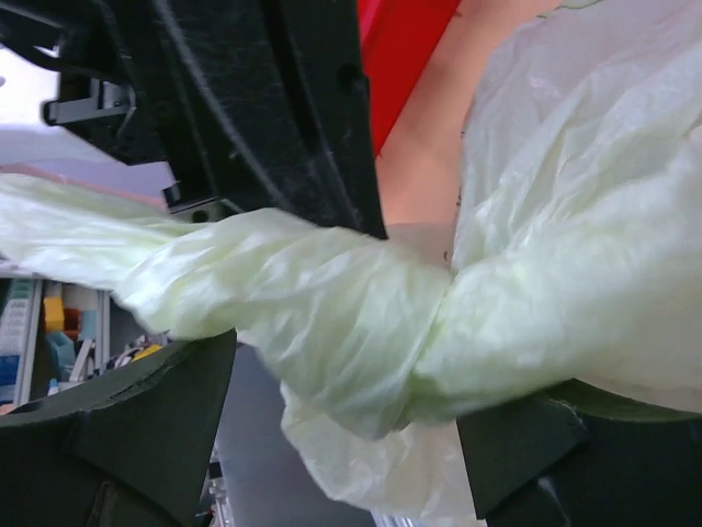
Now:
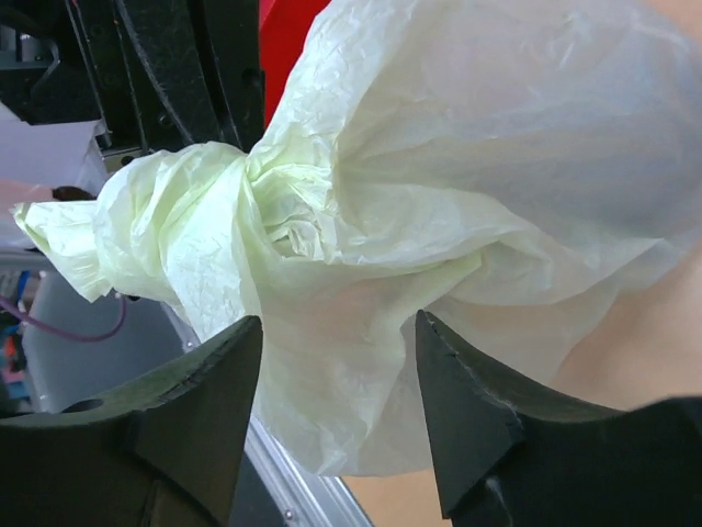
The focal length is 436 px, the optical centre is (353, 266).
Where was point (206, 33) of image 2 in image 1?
moved
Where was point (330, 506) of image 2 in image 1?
out of view
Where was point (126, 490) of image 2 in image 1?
on the gripper
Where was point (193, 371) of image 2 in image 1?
on the gripper
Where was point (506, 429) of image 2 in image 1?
on the gripper
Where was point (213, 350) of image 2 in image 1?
on the gripper
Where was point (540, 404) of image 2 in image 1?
on the gripper
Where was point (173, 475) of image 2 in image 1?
on the gripper
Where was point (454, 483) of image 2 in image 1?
on the gripper
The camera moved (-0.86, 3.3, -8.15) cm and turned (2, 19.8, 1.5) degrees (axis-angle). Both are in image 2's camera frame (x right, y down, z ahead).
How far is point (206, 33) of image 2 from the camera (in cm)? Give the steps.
Same point in image 1: it moved, so can't triangulate
Depth by eye ~ 16.0 cm
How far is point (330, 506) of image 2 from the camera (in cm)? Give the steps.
Same point in image 1: out of view, so can't triangulate
Depth by eye ~ 40.5 cm
